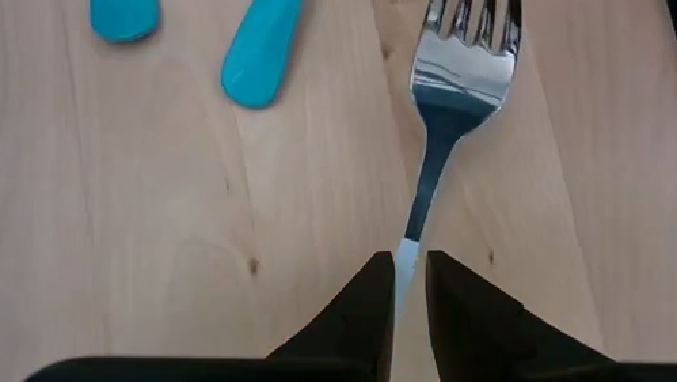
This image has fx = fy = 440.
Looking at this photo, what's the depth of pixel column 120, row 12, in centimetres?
13.7

